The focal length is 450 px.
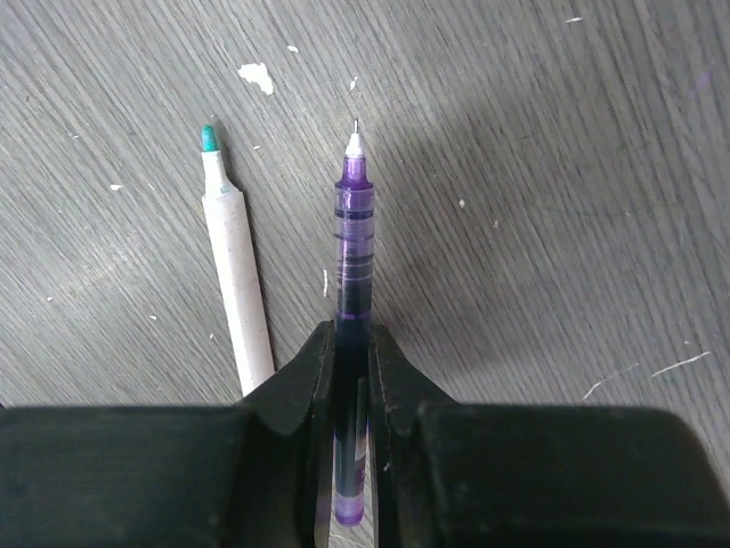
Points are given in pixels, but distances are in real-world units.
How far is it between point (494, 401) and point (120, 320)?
0.143 m

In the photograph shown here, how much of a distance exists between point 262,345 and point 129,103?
0.088 meters

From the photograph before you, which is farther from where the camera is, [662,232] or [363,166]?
[662,232]

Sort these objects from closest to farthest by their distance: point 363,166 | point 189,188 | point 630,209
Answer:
point 363,166
point 630,209
point 189,188

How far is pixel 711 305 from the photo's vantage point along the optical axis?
0.129 meters

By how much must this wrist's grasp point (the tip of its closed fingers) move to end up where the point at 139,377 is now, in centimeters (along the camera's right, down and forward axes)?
(-8.8, 2.3, 3.4)

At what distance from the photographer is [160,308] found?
16.6 centimetres

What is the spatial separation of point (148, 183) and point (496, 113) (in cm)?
10.9

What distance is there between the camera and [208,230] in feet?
0.487

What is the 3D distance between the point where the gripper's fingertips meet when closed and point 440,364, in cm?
3.3

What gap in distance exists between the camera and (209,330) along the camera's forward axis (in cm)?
16.6

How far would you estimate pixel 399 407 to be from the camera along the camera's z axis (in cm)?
7.9

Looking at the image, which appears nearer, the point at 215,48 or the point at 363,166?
the point at 363,166

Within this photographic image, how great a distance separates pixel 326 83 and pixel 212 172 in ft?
0.137

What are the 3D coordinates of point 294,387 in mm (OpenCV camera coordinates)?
(-13, 22, 90)

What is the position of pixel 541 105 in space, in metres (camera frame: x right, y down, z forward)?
(0.047, -0.045, 0.115)

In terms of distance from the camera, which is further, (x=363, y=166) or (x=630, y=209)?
(x=630, y=209)

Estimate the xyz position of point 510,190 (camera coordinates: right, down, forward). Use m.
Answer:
(0.043, -0.025, 0.126)

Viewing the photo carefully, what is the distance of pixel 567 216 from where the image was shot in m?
0.126

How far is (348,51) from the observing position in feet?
0.388

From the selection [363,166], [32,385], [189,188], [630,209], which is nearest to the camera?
[363,166]

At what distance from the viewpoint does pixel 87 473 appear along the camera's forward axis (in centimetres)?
3.1

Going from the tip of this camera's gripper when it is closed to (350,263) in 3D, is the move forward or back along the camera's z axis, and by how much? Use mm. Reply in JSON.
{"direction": "back", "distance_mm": 41}

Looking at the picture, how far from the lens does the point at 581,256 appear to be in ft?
0.426

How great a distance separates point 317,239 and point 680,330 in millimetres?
114

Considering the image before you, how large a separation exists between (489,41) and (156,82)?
0.310ft

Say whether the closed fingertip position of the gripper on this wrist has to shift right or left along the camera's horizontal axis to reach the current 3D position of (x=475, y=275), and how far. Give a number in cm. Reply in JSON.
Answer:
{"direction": "right", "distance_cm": 3.8}
